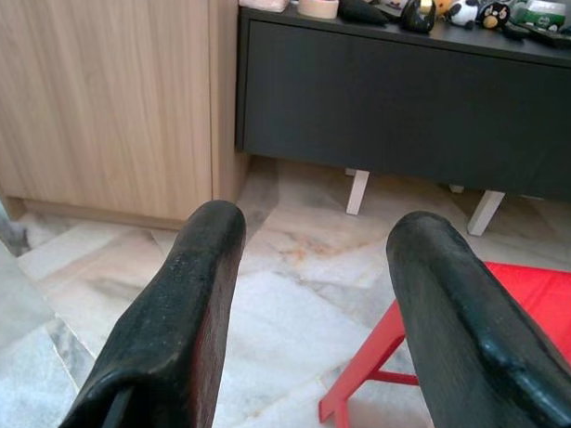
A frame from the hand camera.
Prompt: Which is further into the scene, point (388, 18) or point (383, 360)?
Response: point (388, 18)

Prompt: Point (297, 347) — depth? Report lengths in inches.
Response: 32.3

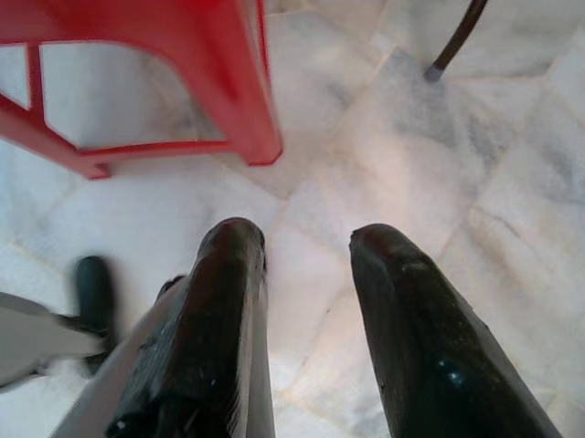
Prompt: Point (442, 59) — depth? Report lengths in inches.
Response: 23.8

